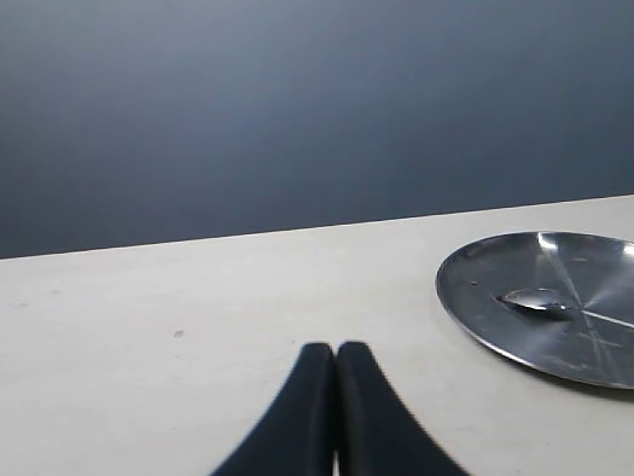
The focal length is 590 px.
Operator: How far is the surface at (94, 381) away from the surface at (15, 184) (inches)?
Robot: ~25.1 inches
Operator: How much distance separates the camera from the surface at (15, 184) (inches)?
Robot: ~38.7 inches
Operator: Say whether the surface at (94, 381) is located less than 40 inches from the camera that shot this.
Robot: Yep
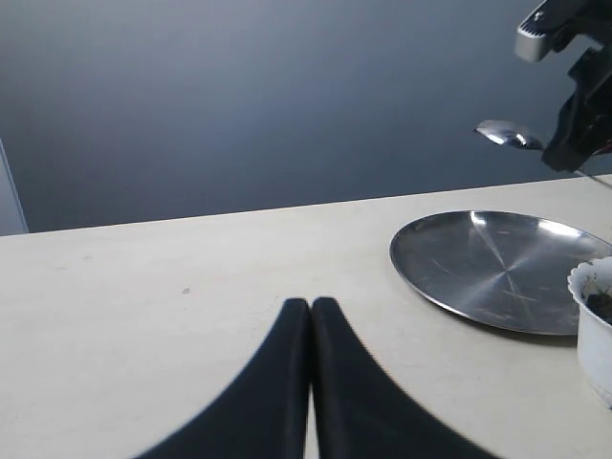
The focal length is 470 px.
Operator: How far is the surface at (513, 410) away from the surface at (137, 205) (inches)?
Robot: ~33.0 inches
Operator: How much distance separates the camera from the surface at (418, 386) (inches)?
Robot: ~14.9 inches
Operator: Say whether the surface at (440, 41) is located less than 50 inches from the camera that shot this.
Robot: Yep
